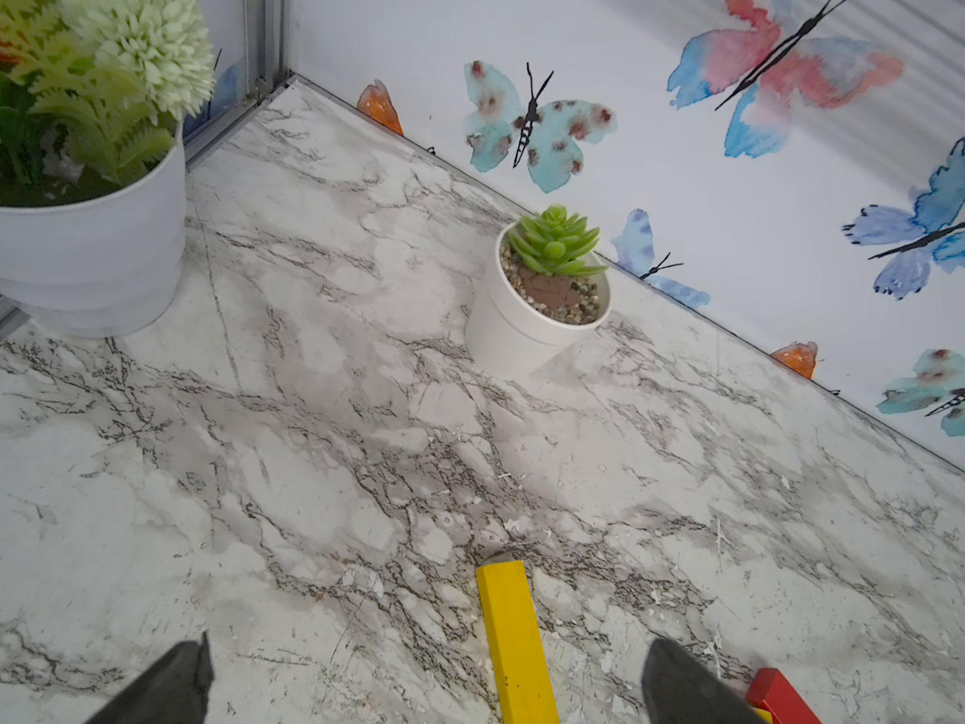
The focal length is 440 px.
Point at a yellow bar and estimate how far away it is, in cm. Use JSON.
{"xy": [527, 705], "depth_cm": 25.7}
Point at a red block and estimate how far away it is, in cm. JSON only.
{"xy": [770, 693], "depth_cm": 30.4}
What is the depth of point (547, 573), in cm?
31.0
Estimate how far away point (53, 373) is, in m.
0.27
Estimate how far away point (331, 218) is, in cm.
38.6
